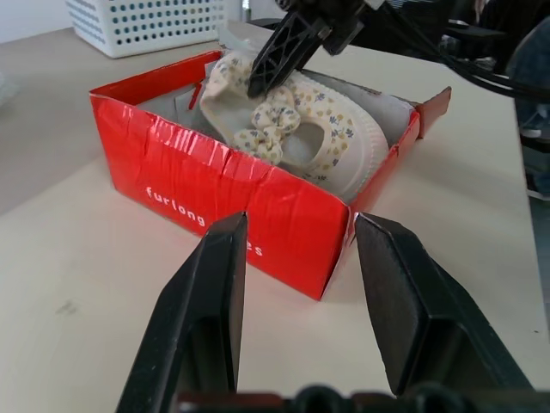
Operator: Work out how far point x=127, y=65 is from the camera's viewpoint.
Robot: That's 478 millimeters.
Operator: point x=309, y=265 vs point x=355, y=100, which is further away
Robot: Point x=355, y=100, I'd say.
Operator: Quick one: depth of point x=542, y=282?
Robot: 227 millimeters, roughly.
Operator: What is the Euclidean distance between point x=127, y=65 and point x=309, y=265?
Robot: I get 436 millimeters.
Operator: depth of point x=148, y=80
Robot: I'd say 247 millimeters.
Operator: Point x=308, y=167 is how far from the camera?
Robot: It's 236 millimeters away.
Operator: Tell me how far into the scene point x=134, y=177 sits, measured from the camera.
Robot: Roughly 239 millimeters.
